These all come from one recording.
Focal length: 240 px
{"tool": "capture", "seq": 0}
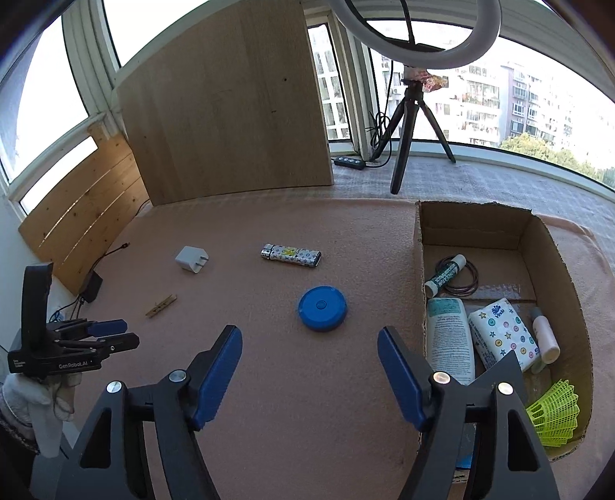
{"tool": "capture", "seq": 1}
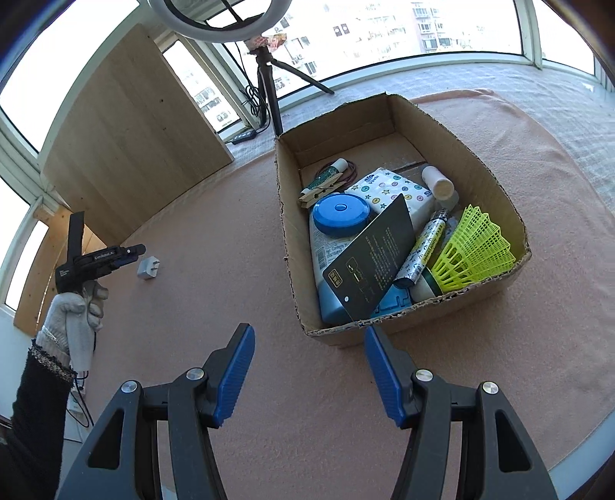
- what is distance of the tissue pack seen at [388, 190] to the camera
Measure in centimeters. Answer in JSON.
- {"value_cm": 20.0}
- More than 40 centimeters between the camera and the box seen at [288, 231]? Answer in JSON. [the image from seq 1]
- {"value": false}
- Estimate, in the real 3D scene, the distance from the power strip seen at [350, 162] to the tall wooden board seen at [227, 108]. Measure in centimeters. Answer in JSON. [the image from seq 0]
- {"value_cm": 26.8}
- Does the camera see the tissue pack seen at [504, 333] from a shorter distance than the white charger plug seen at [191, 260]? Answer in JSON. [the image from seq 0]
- {"value": true}
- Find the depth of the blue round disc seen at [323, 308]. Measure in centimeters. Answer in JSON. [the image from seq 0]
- {"value_cm": 23.7}
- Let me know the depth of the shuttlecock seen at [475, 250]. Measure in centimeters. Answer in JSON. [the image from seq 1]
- {"value_cm": 12.8}
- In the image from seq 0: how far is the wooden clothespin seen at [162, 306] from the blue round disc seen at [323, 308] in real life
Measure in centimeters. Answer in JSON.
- {"value_cm": 24.4}
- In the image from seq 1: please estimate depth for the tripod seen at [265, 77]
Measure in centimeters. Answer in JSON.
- {"value_cm": 32.3}
